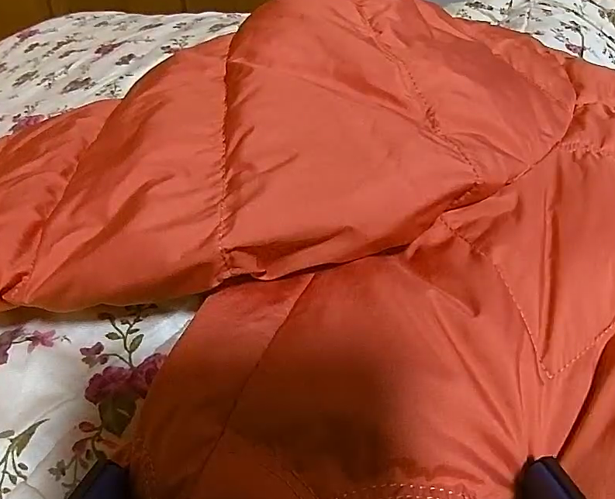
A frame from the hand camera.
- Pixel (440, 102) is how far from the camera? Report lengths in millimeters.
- That's 152 millimetres.
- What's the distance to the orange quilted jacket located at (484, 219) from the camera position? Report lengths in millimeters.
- 130 millimetres, roughly.
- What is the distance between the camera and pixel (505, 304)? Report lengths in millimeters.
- It's 111 millimetres away.
